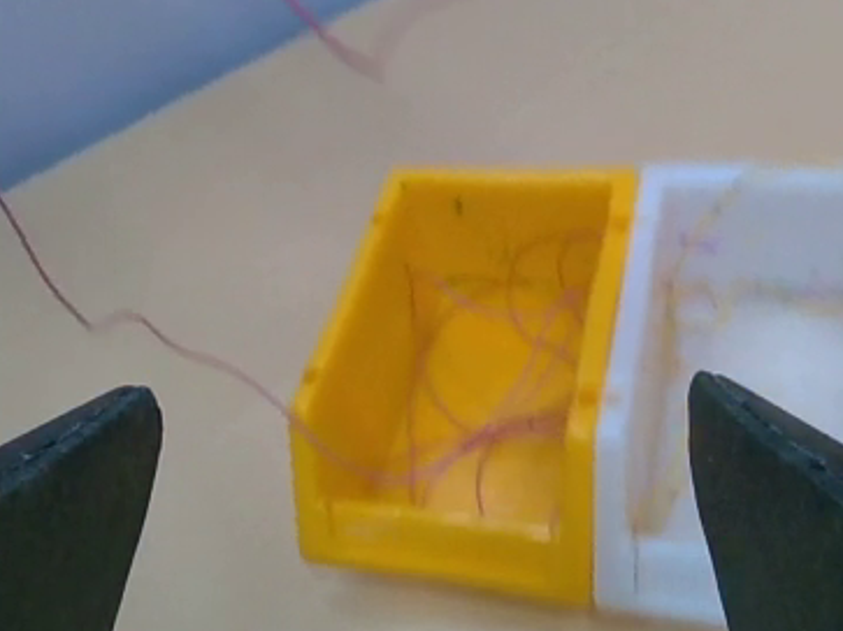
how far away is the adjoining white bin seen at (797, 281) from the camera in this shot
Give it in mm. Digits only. 415
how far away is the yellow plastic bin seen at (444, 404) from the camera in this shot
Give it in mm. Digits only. 435
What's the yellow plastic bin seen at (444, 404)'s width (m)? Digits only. 0.115
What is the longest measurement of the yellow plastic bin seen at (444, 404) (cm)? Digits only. 18.0
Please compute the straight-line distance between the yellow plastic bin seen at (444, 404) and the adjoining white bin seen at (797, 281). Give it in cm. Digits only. 17.1
